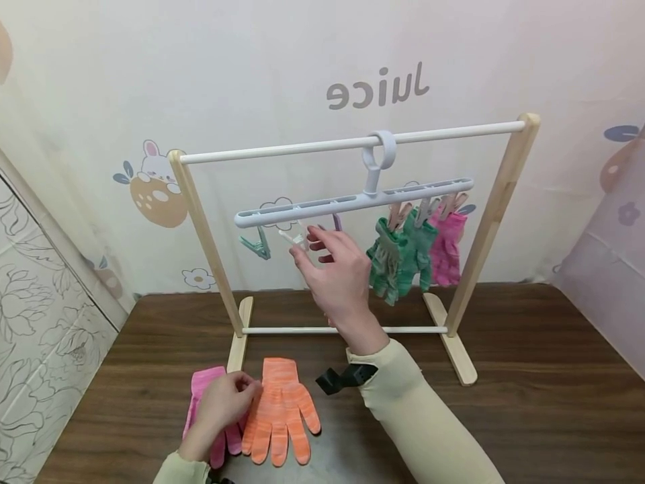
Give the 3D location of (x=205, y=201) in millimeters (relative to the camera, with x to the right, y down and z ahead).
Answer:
(-242, -93, 620)

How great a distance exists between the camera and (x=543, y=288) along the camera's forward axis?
29.20 inches

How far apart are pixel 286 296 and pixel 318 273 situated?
42.8cm

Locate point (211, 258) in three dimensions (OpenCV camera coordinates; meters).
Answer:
(-0.188, 0.032, 0.508)

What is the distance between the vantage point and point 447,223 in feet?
1.864

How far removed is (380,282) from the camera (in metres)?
0.600

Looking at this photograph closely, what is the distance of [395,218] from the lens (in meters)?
0.503

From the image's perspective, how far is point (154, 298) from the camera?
0.767 metres

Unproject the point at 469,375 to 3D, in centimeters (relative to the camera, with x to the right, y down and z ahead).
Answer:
(25.2, 25.9, 59.8)

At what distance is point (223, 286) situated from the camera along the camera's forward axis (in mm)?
553

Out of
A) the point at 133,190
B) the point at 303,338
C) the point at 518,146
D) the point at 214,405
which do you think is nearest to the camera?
the point at 518,146

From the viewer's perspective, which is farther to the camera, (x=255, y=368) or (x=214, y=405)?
(x=255, y=368)

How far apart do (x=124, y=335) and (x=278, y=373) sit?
15.28 inches

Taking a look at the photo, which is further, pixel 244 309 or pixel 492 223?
pixel 244 309

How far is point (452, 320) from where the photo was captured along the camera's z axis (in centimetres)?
63.2

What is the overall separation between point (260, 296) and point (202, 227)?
1.124ft

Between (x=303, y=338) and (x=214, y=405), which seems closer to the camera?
(x=214, y=405)

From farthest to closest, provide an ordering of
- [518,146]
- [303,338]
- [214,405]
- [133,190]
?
[303,338] → [133,190] → [214,405] → [518,146]

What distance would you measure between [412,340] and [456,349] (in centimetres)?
7.9

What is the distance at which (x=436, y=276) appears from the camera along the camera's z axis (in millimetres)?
634

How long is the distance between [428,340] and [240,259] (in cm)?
43.7

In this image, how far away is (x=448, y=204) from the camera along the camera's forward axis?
1.784ft

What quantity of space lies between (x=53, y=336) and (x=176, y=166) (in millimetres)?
415
